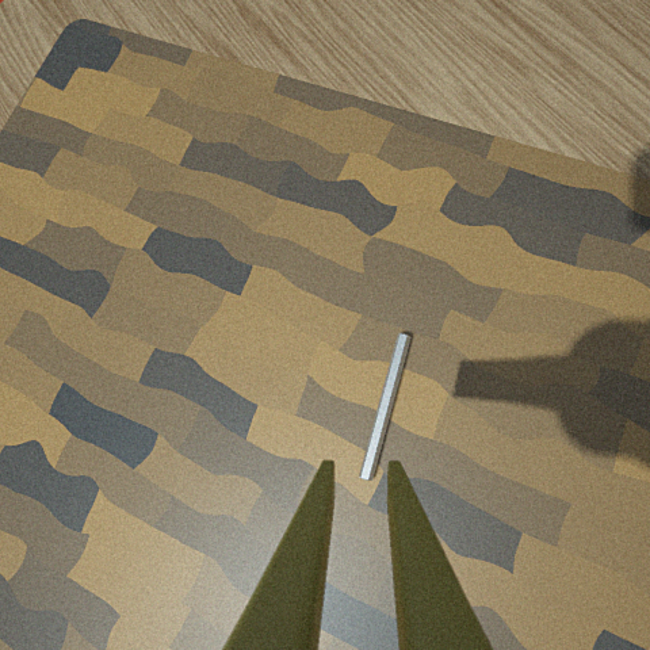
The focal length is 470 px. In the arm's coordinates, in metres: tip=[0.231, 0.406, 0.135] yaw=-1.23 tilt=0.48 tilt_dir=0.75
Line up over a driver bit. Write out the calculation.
Driver bit: at (385, 406)
Going straight down, the gripper lands at: (398, 463)
Error right in the picture ≈ -0.007 m
Error up in the picture ≈ 0.030 m
Picture right, in the arm's axes = (cos(yaw), sin(yaw)) = (cos(-1.23), sin(-1.23)) = (0.334, -0.942)
Picture up, in the arm's axes = (-sin(yaw), cos(yaw)) = (0.942, 0.334)
Move = error right * picture right + error up * picture up = -0.007 * (0.334, -0.942) + 0.030 * (0.942, 0.334) = (0.026, 0.017) m
Target = tip + move = (0.231, 0.406) + (0.026, 0.017) = (0.257, 0.423) m
Distance to move = sqrt(0.026^2 + 0.017^2) = 0.031 m
Lined up already (within 0.02 m)? 0.031 >= 0.02, so no
